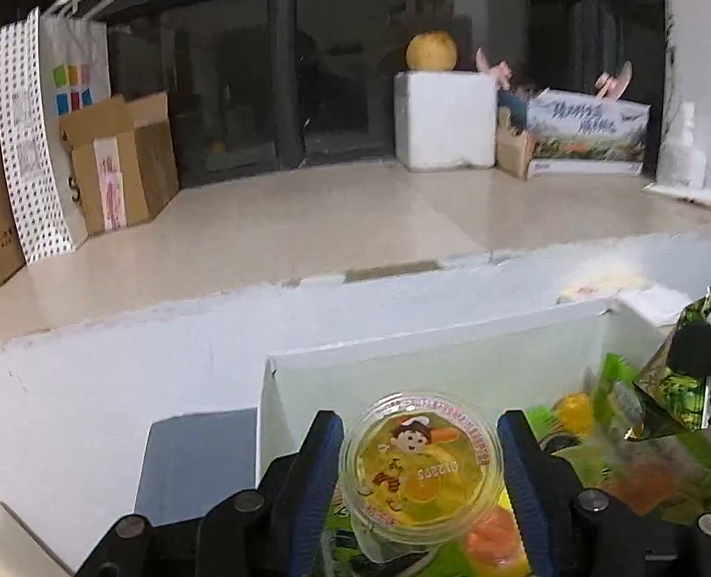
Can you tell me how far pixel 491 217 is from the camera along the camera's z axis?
47.6cm

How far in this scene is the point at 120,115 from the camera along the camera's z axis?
52.7cm

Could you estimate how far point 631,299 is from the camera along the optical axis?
33.7 centimetres

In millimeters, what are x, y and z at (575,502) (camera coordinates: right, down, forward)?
(43, 43, 67)

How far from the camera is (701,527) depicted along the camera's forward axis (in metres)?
0.049

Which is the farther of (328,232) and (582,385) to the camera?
(328,232)

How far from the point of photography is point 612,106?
622 millimetres

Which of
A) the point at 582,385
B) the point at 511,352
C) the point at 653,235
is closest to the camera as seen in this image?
the point at 511,352

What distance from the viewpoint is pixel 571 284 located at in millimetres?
408

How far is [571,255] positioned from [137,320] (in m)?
0.436

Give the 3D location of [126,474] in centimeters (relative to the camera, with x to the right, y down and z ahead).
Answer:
(-29.3, 21.9, 42.1)

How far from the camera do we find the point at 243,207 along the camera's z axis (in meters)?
0.612

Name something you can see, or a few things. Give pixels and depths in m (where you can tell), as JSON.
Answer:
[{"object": "blue-grey table", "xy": [192, 453], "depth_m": 0.355}, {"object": "clear jelly cup", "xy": [421, 467]}, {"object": "white box", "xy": [429, 348], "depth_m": 0.291}, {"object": "white ledge", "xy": [293, 223], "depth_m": 0.506}]

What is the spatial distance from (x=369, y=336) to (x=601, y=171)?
0.609 meters

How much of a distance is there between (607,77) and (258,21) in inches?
28.35

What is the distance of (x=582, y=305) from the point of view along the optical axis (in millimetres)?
299

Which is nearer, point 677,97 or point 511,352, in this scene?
point 511,352

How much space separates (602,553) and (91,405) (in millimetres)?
471
